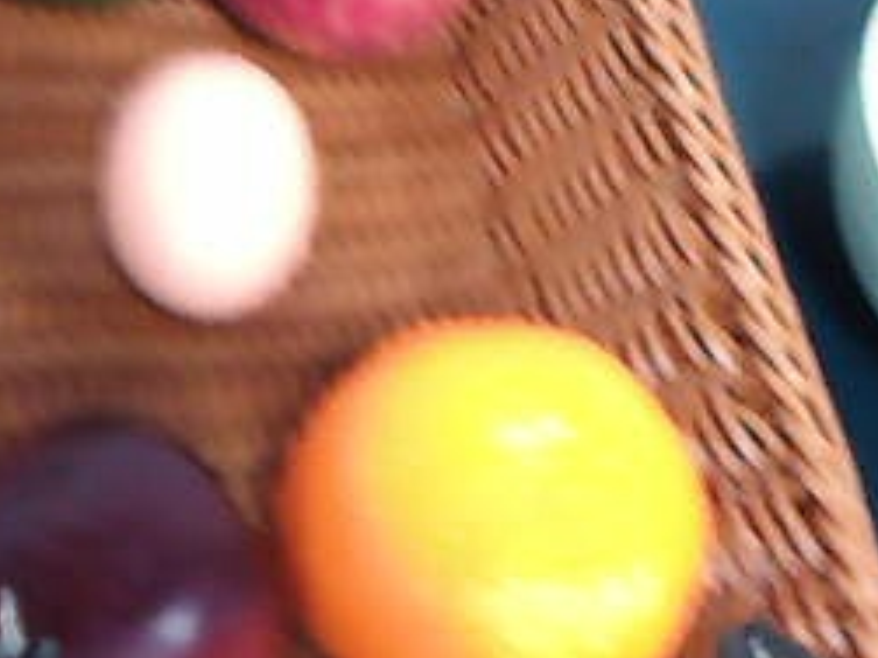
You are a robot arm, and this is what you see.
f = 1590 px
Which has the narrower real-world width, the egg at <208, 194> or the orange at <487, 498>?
egg
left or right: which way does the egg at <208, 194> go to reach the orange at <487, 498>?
right
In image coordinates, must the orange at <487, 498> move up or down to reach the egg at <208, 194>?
up
